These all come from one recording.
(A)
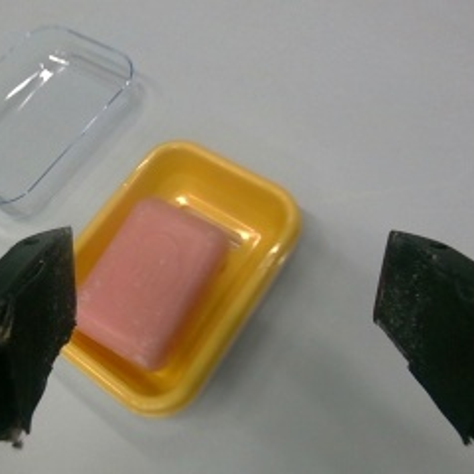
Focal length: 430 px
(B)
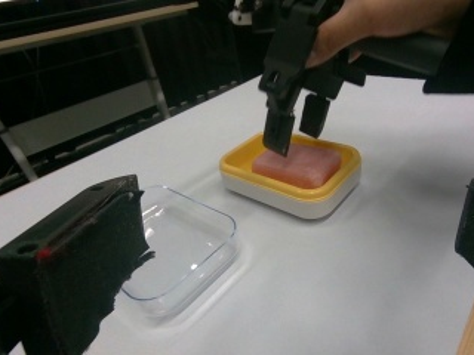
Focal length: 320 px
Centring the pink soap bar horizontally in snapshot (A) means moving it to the right.
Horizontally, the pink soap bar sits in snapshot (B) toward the right.
